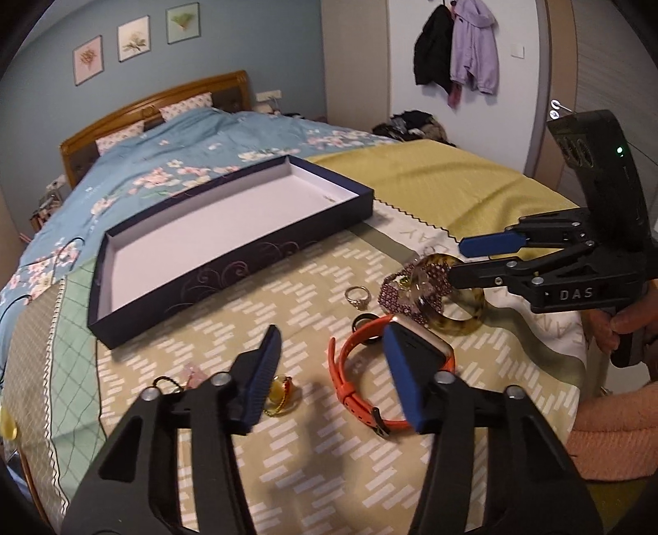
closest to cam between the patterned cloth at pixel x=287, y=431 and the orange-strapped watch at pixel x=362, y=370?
the patterned cloth
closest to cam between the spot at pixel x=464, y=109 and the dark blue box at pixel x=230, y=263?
the dark blue box at pixel x=230, y=263
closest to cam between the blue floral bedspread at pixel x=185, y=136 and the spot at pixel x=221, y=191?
the spot at pixel x=221, y=191
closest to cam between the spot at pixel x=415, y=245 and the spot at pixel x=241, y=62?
the spot at pixel x=415, y=245
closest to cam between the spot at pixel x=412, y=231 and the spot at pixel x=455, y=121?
the spot at pixel x=412, y=231
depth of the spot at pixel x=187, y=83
145.8 centimetres
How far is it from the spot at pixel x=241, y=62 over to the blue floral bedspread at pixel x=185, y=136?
107.1 centimetres
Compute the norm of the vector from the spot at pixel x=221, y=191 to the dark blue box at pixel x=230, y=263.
18.5 centimetres
